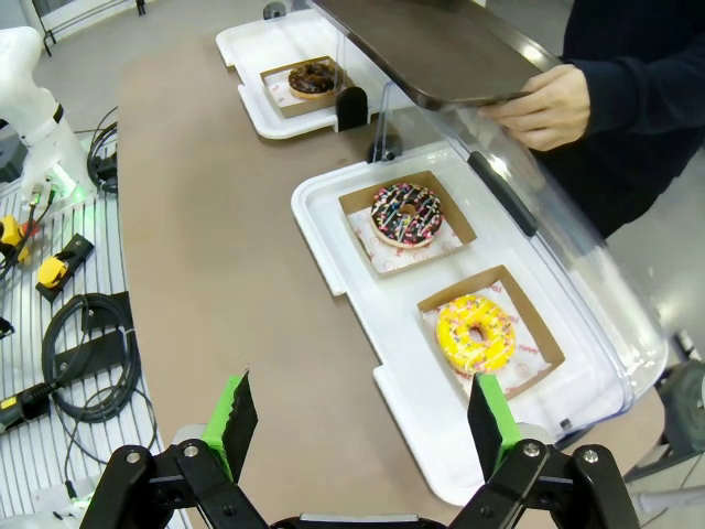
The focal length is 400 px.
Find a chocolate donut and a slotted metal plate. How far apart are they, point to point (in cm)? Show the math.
Chocolate donut: pixel (408, 215), depth ≈ 50.6 cm
Slotted metal plate: pixel (33, 449), depth ≈ 48.4 cm
Difference in the image plane ≈ 73.5 cm
Depth difference = 50.6 - 48.4 = 2.2 cm
Total distance = sqrt(difference in the image plane^2 + depth difference^2) = sqrt(73.5^2 + 2.2^2) = 73.5 cm
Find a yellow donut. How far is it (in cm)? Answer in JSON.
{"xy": [486, 349], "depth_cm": 41.4}
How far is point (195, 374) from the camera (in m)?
0.44
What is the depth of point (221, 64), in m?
0.75
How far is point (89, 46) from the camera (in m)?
2.46
